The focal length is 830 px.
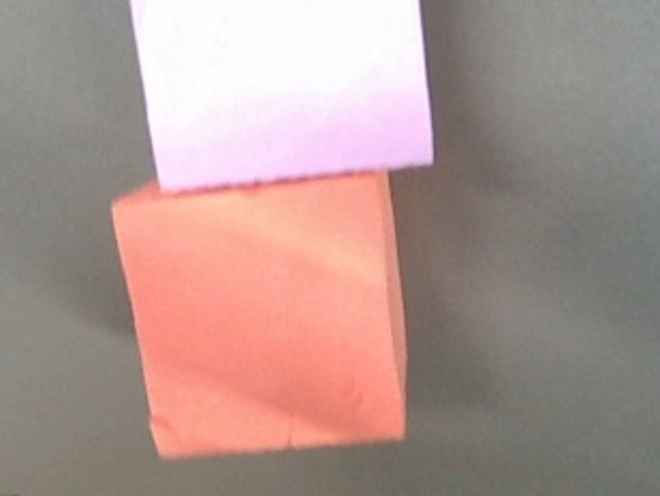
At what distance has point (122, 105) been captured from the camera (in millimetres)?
235

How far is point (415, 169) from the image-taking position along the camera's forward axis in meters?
0.234

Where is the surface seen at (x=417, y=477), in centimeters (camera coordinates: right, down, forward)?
(2.7, 7.1, 25.9)

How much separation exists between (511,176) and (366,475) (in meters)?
0.103

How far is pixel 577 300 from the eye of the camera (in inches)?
9.44

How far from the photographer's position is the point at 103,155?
0.239 metres

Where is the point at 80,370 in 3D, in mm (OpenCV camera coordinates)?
(-78, 38, 259)

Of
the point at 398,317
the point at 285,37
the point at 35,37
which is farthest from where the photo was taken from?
the point at 35,37

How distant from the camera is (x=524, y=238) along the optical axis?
236 mm

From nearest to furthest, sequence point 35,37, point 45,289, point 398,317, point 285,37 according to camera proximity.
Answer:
1. point 285,37
2. point 398,317
3. point 35,37
4. point 45,289

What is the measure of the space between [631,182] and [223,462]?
0.490 feet

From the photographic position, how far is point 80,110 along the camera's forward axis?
236 millimetres

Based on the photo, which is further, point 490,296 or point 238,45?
point 490,296

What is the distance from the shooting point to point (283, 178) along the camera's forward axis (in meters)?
0.178

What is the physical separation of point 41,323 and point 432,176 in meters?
0.128

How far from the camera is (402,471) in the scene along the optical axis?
25.9cm

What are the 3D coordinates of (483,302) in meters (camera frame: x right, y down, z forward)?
(0.045, 0.016, 0.242)

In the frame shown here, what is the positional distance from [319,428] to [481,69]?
0.105 metres

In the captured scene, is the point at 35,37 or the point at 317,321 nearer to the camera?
the point at 317,321

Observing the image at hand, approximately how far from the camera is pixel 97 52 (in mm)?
232

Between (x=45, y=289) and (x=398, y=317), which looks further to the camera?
(x=45, y=289)

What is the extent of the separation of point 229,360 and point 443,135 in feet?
0.291

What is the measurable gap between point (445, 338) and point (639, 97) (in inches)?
3.42
